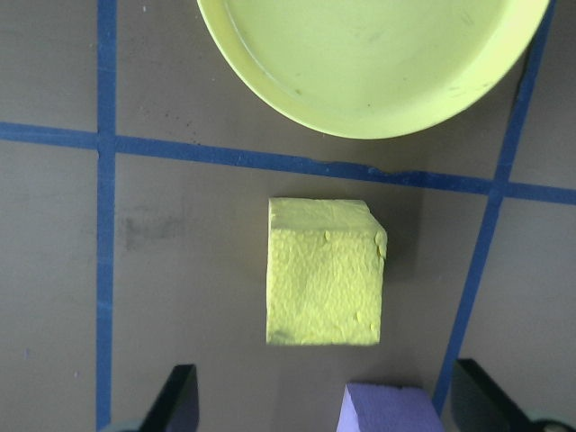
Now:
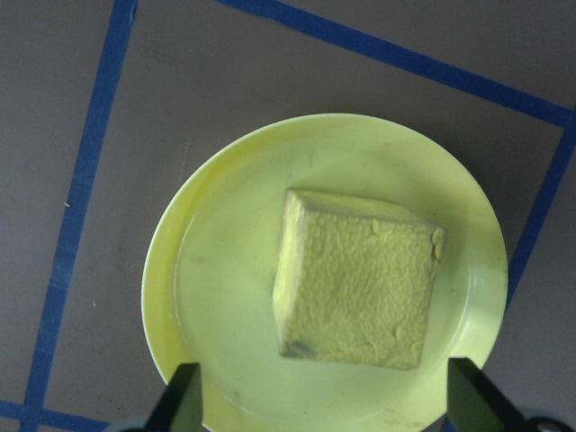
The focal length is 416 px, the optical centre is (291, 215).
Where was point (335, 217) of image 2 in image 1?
moved
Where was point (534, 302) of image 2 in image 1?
out of view
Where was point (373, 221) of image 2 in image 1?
moved
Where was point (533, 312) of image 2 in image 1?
out of view
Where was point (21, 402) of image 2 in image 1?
[94, 132]
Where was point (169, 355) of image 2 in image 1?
[225, 39]
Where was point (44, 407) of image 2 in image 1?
[117, 134]
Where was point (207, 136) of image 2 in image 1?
out of view
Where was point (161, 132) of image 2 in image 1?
out of view
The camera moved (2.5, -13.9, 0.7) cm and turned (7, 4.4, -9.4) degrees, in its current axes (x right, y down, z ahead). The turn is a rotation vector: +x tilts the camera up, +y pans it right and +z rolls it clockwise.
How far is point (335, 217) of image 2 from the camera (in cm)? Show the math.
Match in image 1: it moved, so can't triangulate
Estimated depth ≈ 16.6 cm
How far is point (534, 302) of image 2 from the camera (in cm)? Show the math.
Match in image 1: out of view, so can't triangulate
Estimated depth ≈ 24.1 cm
